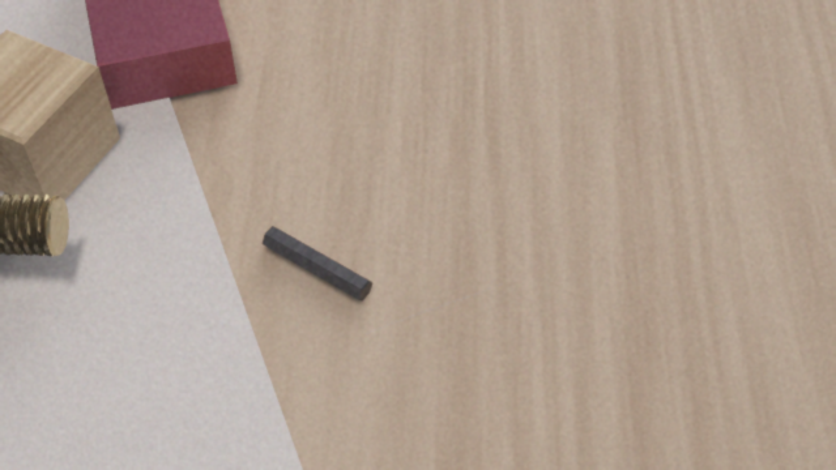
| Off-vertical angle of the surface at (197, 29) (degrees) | 90° |
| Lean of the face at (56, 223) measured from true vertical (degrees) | 1° |
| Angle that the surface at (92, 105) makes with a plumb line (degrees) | 0° |
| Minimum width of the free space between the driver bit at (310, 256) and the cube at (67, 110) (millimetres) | 56 millimetres |
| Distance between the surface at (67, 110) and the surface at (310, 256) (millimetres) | 75 millimetres |
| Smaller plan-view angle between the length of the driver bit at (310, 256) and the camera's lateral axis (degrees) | 34° |
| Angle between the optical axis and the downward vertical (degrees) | 36° |
